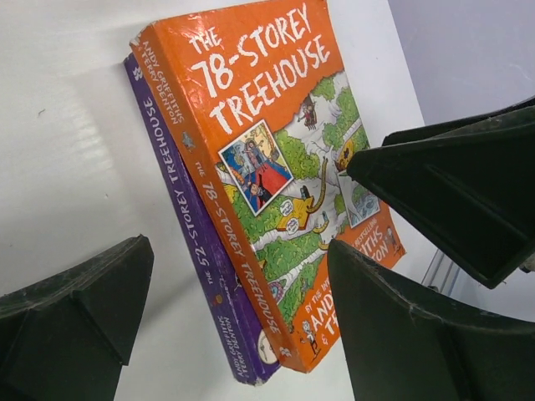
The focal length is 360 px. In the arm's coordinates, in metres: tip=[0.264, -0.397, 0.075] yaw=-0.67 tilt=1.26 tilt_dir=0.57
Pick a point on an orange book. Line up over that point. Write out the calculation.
Orange book: at (241, 63)
Spot straight below the gripper: (160, 254)
Gap right in the picture: about 0.011 m
Gap up in the picture: about 0.096 m
Picture right, in the arm's axes = (cos(yaw), sin(yaw)) = (cos(-0.67), sin(-0.67)) = (0.784, -0.621)
Picture up, in the arm's axes = (-sin(yaw), cos(yaw)) = (0.621, 0.784)
Move = gap right * picture right + gap up * picture up = 0.011 * (0.784, -0.621) + 0.096 * (0.621, 0.784) = (0.068, 0.068) m
Target = tip + move = (0.264, -0.397) + (0.068, 0.068) = (0.332, -0.329) m
Length of the move = sqrt(0.068^2 + 0.068^2) = 0.096 m
Lined up already (within 0.02 m)? 0.096 >= 0.02, so no
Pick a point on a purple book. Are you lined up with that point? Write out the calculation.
Purple book: at (243, 338)
Spot straight below the gripper: (160, 254)
Gap right in the picture: about 0.044 m
Gap up in the picture: about -0.044 m
Picture right, in the arm's axes = (cos(yaw), sin(yaw)) = (cos(-0.67), sin(-0.67)) = (0.784, -0.621)
Picture up, in the arm's axes = (-sin(yaw), cos(yaw)) = (0.621, 0.784)
Move = gap right * picture right + gap up * picture up = 0.044 * (0.784, -0.621) + (-0.044) * (0.621, 0.784) = (0.007, -0.062) m
Target = tip + move = (0.264, -0.397) + (0.007, -0.062) = (0.271, -0.459) m
Length of the move = sqrt(0.007^2 + (-0.062)^2) = 0.062 m
Lined up (within 0.02 m)? 0.062 >= 0.02, so no
